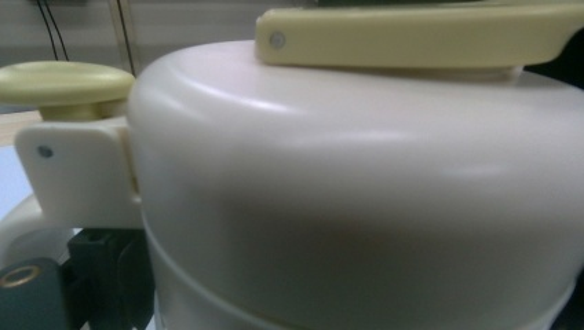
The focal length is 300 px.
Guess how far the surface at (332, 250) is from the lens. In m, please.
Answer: Approx. 0.050 m
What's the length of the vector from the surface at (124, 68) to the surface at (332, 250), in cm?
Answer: Approx. 138.2 cm
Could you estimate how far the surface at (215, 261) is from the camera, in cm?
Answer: Approx. 5.6 cm
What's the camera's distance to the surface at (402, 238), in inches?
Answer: Approx. 1.9 in
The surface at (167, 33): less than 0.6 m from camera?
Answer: Nope
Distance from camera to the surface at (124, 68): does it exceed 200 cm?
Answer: Nope
